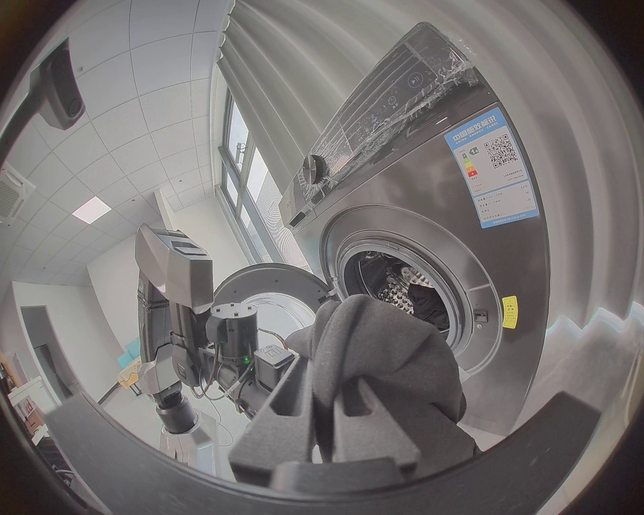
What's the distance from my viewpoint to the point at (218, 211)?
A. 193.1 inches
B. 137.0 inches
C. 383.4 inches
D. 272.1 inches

B

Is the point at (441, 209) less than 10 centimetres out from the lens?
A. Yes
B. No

B

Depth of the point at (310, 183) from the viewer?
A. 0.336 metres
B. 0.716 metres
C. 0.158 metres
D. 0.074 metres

A

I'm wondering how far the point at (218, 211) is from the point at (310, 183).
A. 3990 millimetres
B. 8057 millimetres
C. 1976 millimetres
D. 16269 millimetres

A

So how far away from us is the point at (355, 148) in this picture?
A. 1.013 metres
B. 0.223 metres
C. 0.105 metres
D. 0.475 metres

B

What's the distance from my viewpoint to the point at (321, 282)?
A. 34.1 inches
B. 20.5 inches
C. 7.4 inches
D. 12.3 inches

B

